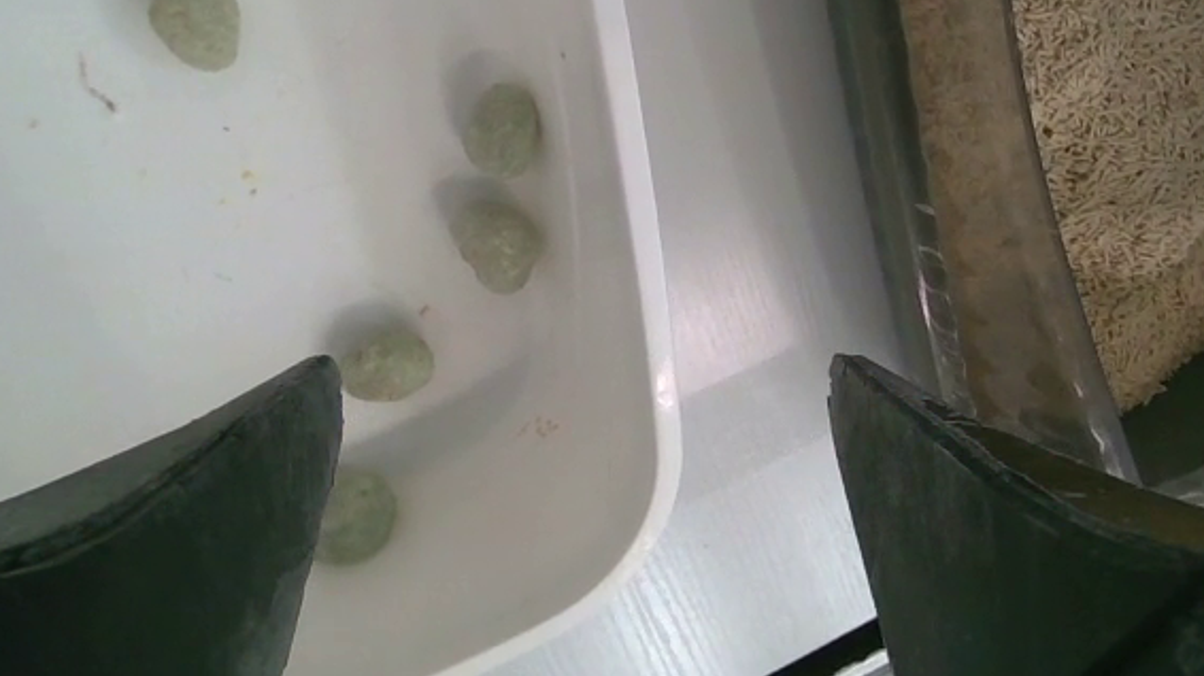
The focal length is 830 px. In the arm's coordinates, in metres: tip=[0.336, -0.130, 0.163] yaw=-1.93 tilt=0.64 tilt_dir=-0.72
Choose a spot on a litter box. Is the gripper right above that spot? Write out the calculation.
Litter box: at (994, 326)
Where the gripper would land: (485, 216)
Offset right in the picture ≈ 0.156 m
Offset up in the picture ≈ -0.033 m
Picture right, in the arm's axes = (cos(yaw), sin(yaw)) = (cos(-1.93), sin(-1.93)) = (-0.352, -0.936)
Picture up, in the arm's axes = (-sin(yaw), cos(yaw)) = (0.936, -0.352)
Move = offset right × picture right + offset up × picture up = 0.156 × (-0.352, -0.936) + (-0.033) × (0.936, -0.352) = (-0.086, -0.134) m
Goal = tip + move = (0.336, -0.130) + (-0.086, -0.134) = (0.250, -0.264) m
Distance to move = √((-0.086)² + (-0.134)²) = 0.159 m
Lined up (within 0.02 m)? 0.159 ≥ 0.02, so no
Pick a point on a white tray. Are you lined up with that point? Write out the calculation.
White tray: at (124, 266)
Where the gripper would land: (485, 216)
Offset right in the picture ≈ -0.114 m
Offset up in the picture ≈ -0.011 m
Picture right, in the arm's axes = (cos(yaw), sin(yaw)) = (cos(-1.93), sin(-1.93)) = (-0.352, -0.936)
Picture up, in the arm's axes = (-sin(yaw), cos(yaw)) = (0.936, -0.352)
Move = offset right × picture right + offset up × picture up = -0.114 × (-0.352, -0.936) + (-0.011) × (0.936, -0.352) = (0.030, 0.111) m
Goal = tip + move = (0.336, -0.130) + (0.030, 0.111) = (0.366, -0.019) m
Distance to move = √(0.030² + 0.111²) = 0.115 m
Lined up (within 0.02 m)? 0.115 ≥ 0.02, so no
